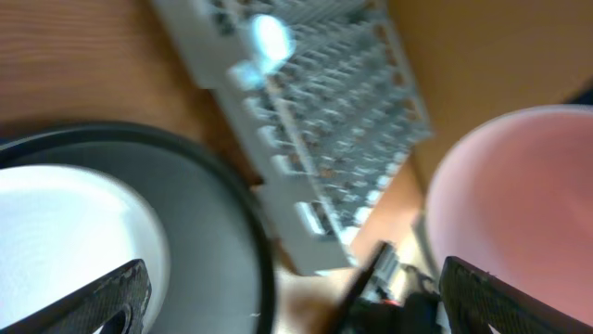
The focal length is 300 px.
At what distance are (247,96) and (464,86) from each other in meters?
0.567

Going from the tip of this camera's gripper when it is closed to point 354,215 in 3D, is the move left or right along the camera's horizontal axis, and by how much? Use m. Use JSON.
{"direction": "right", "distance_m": 0.098}

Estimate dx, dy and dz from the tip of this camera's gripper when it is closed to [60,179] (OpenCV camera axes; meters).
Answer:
(-0.205, -0.024, 0.164)

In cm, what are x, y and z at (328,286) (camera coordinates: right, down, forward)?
(5.3, 20.1, 51.1)

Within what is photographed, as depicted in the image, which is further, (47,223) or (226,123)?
(226,123)

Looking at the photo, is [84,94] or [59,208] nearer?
[59,208]

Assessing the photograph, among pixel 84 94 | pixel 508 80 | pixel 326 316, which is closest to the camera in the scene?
pixel 84 94

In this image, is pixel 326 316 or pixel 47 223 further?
pixel 326 316

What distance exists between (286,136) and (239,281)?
0.640 feet

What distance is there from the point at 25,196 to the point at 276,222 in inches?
11.04

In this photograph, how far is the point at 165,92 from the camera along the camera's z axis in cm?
36.4

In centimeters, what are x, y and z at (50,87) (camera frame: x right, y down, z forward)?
(-23.3, -7.6, 28.1)

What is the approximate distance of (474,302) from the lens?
0.078 m

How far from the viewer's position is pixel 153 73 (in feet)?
1.176

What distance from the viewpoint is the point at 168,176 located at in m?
0.344

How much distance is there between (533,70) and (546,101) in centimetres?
7.5

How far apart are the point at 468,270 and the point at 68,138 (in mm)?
323

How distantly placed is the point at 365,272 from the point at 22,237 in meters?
0.520

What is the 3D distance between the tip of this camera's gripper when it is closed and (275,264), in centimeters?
32.9

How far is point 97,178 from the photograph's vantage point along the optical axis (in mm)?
275

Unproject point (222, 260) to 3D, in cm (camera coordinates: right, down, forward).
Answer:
(-9.3, 11.5, 37.5)

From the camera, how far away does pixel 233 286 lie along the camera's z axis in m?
0.377

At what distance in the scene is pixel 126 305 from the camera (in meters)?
0.082

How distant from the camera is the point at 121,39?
33.9 cm

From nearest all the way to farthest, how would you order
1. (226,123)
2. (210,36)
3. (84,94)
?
(84,94) → (210,36) → (226,123)

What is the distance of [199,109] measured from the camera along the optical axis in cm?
39.4

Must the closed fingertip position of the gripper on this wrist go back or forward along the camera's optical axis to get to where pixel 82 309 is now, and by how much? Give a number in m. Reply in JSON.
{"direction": "back", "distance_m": 0.029}
